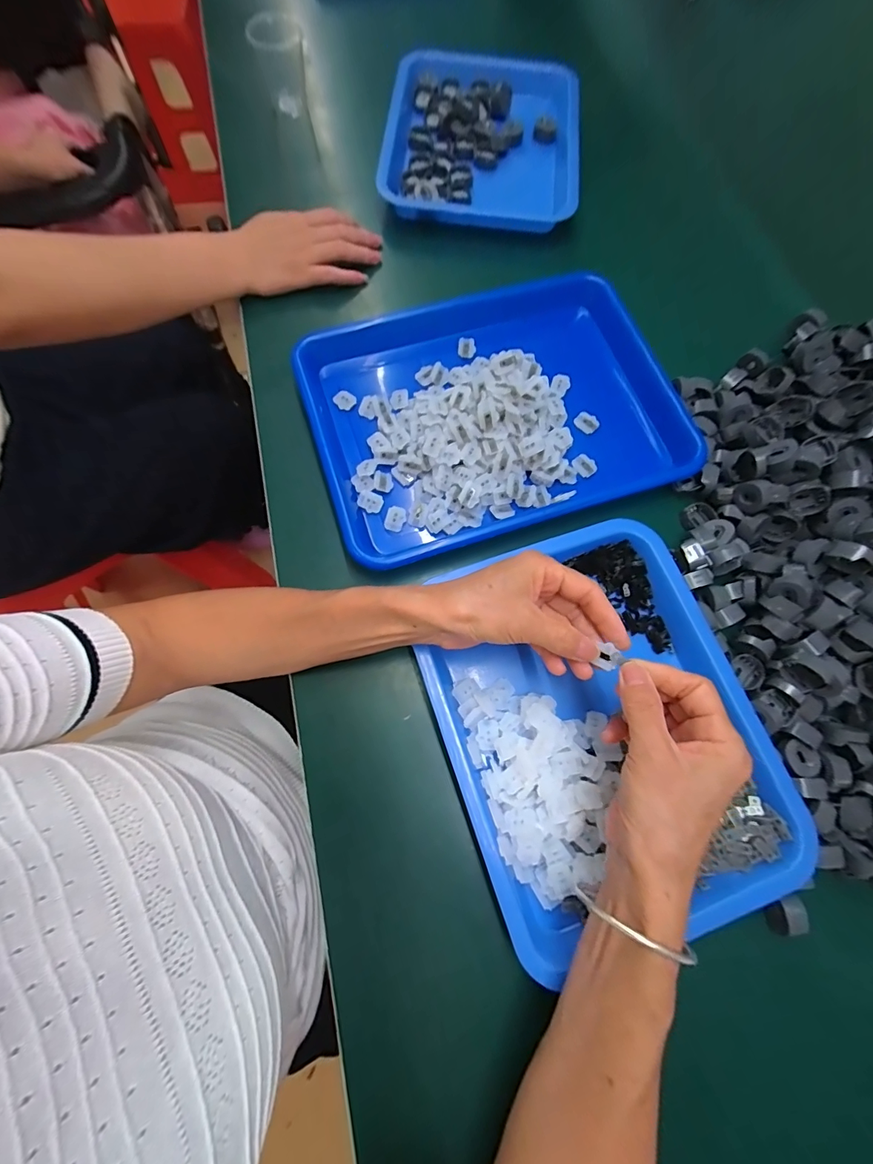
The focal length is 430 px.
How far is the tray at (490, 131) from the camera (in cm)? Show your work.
Opposite edges: (380, 150), (580, 149)
True size ≈ 23.8 cm
Apparent size = √((580 − 380)² + (150 − 149)²) = 200 px
Depth = focal length × true size / apparent size = 430 × 23.8 / 200 = 51.2 cm
